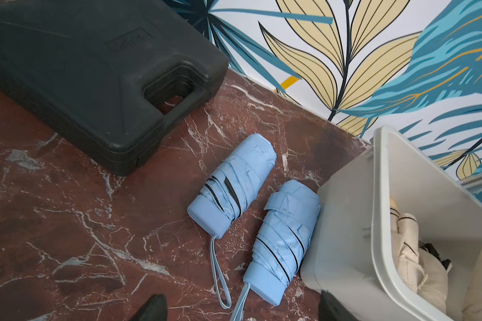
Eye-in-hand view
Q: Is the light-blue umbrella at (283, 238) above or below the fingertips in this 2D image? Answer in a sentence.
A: In the 2D image, the light-blue umbrella at (283, 238) is above the fingertips.
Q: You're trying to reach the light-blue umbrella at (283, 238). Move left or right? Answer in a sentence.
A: To bring the tool in line with the light-blue umbrella at (283, 238), nudge it right.
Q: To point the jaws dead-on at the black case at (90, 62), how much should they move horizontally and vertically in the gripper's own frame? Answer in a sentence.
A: The in-plane displacement from the gripper axis to the black case at (90, 62) amounts to 16.0 cm left and 9.7 cm up.
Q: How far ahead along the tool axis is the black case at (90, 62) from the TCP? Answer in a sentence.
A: Moving straight along its axis, the tool tip reaches the level of the black case at (90, 62) after 18.9 cm.
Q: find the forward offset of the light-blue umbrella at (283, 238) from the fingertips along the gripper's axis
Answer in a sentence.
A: Looking down the gripper's axis, the fingertips are behind the light-blue umbrella at (283, 238) by 15.0 cm.
